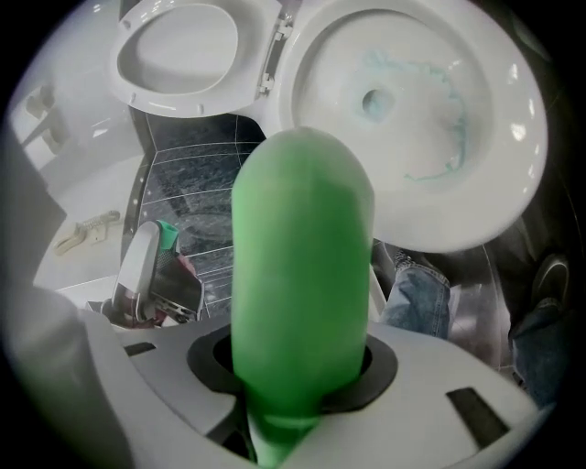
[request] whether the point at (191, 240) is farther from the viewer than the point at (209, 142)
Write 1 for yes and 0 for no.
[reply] 0
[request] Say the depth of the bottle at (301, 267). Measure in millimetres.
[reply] 50 mm.
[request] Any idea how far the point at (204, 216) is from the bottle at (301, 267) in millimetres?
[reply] Estimated: 466 mm.
